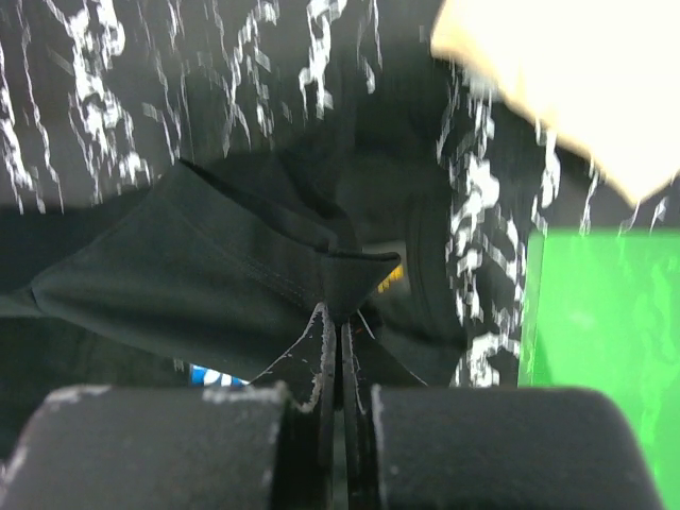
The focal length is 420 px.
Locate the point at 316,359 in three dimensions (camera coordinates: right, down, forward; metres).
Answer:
(-0.006, 0.023, 0.094)

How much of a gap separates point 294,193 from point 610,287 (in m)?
0.270

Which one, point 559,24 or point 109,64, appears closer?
point 559,24

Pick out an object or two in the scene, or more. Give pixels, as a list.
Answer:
- shirt (191, 276)

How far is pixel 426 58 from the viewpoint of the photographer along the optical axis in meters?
0.325

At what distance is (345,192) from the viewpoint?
35.9cm

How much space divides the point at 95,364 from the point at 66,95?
26.9cm

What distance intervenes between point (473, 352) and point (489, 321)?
32mm

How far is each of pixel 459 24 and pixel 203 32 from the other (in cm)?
21.3

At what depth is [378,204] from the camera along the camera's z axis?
35.6cm

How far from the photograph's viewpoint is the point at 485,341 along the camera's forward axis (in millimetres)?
365

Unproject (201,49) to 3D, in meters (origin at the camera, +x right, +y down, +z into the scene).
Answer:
(-0.123, -0.181, 0.355)

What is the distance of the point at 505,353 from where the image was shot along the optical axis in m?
0.364

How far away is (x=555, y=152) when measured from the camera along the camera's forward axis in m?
0.322

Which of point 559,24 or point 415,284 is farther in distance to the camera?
point 415,284

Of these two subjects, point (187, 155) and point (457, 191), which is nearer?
point (457, 191)

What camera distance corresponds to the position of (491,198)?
338 mm

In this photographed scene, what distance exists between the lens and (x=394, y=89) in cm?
33.4
